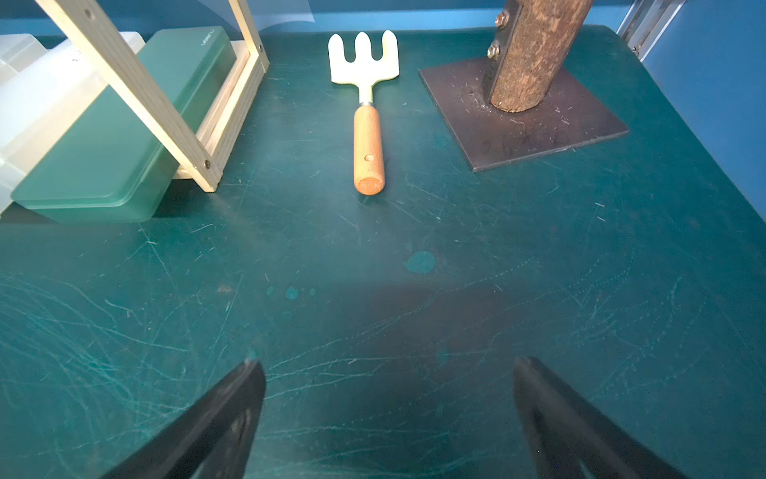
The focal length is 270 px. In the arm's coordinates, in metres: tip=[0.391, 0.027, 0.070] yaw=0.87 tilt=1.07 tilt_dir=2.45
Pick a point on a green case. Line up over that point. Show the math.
Green case: at (102, 177)
Going straight down, the gripper lands at: (387, 398)
Offset right in the image ≈ -0.184 m
Offset up in the image ≈ 0.111 m
Image right, in the arm's axes = (cos(yaw), sin(yaw)) = (cos(0.87), sin(0.87)) = (0.645, 0.764)
Image up, in the arm's axes = (-sin(yaw), cos(yaw)) = (-0.764, 0.645)
Move = offset right × image right + offset up × image up = -0.184 × (0.645, 0.764) + 0.111 × (-0.764, 0.645) = (-0.203, -0.069) m
Goal = tip + move = (0.391, 0.027) + (-0.203, -0.069) = (0.188, -0.042) m
Length of the move = √((-0.203)² + (-0.069)²) = 0.214 m
Lined up before the move (within 0.02 m)? 0.214 ≥ 0.02, so no
